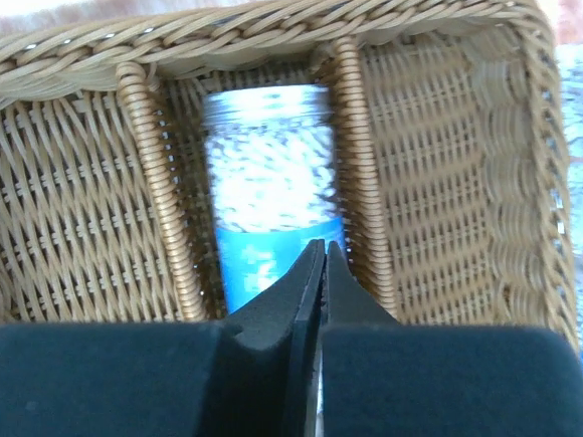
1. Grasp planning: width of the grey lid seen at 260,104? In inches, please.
0.5 in
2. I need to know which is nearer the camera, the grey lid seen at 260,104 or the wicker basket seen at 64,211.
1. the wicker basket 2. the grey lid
2.
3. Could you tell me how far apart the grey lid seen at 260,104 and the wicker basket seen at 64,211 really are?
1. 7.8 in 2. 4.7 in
2.
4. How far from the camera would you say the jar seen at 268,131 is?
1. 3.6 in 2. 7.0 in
2.
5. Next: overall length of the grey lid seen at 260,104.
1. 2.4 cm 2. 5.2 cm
2.
